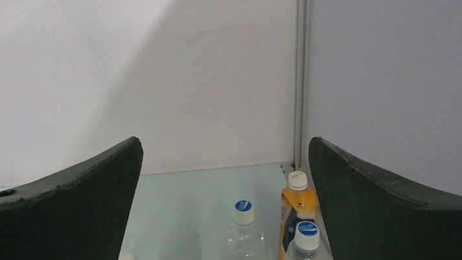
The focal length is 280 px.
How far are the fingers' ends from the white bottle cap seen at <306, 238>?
Estimated at 26.6 centimetres.
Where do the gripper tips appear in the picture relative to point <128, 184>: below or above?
In the picture, the gripper tips are above point <128, 184>.
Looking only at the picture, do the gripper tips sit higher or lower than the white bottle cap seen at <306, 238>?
In the picture, the gripper tips appear higher than the white bottle cap seen at <306, 238>.
